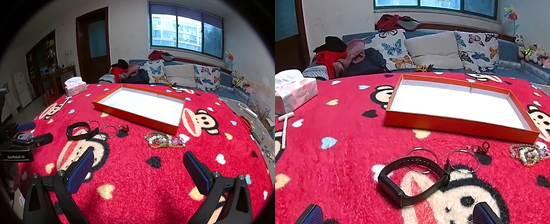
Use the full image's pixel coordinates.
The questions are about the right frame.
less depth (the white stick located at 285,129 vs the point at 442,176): point at 442,176
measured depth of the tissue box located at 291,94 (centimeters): 36.9
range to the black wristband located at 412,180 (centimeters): 22.4
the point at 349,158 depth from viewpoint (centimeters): 25.3
